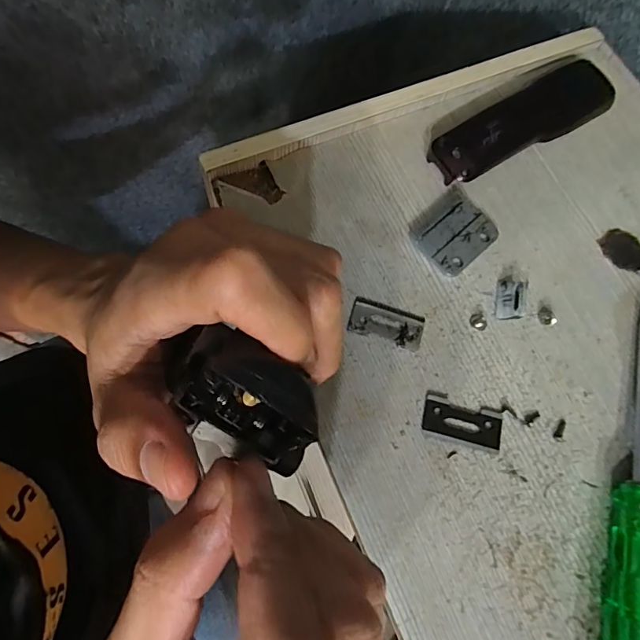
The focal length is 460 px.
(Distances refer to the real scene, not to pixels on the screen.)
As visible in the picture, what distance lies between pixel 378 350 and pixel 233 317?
0.14 metres

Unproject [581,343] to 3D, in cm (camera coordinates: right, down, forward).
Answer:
(14.5, 1.2, 26.6)

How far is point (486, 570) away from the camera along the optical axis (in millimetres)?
232

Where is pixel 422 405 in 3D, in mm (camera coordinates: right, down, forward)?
(53, 44, 249)

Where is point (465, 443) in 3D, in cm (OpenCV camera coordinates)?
(7.3, 6.2, 24.5)

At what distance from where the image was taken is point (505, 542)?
23.6 cm

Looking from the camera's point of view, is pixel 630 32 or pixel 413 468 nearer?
pixel 413 468

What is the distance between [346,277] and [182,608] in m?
0.18

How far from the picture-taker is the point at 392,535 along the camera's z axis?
0.759 feet

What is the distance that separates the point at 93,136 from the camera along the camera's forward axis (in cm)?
48.6

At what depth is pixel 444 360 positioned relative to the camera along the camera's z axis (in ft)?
0.84

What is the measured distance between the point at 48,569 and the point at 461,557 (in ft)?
1.01

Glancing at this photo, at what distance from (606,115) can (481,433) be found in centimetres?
23.0

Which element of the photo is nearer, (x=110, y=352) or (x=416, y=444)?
(x=110, y=352)

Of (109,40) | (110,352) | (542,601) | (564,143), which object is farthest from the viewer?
(109,40)

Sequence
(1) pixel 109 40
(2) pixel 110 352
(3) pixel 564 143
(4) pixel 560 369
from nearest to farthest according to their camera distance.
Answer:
(2) pixel 110 352 → (4) pixel 560 369 → (3) pixel 564 143 → (1) pixel 109 40

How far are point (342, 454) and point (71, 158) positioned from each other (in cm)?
47.6

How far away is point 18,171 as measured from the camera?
19.03 inches

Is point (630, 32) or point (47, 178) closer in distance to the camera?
point (630, 32)

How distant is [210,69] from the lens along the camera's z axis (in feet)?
1.55

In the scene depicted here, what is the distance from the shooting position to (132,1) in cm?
37.1

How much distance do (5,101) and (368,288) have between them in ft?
1.31

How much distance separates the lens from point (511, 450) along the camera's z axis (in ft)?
0.81
